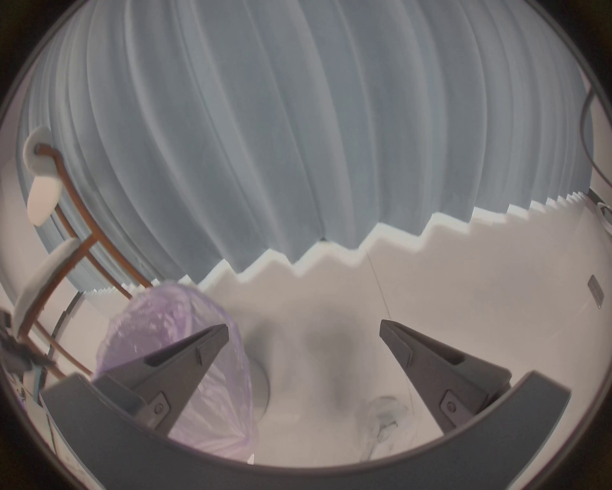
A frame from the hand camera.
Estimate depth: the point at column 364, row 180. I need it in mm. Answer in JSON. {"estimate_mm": 378}
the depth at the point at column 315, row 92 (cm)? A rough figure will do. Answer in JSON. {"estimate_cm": 24}
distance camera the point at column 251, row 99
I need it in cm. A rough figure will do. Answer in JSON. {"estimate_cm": 25}
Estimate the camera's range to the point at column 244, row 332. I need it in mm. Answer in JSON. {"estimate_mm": 383}
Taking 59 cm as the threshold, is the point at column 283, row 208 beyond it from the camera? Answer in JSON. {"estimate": false}
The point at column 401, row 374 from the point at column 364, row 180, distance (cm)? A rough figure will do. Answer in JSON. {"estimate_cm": 42}
